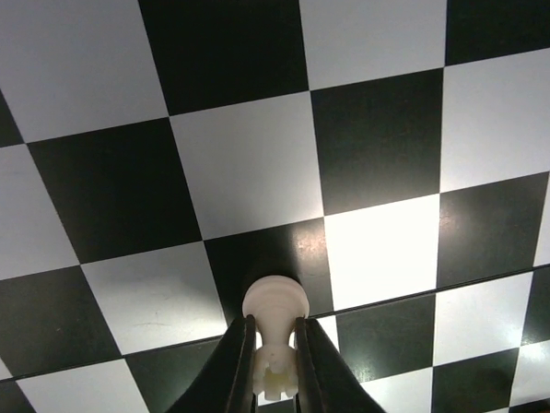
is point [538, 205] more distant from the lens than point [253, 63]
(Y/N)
Y
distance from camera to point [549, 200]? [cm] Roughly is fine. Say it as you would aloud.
ten centimetres
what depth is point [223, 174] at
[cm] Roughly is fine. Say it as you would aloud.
nine centimetres
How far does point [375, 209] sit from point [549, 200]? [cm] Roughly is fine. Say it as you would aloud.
five centimetres
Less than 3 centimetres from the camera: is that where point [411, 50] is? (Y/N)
N
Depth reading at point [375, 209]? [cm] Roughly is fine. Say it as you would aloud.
nine centimetres
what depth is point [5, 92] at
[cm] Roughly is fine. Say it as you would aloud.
seven centimetres
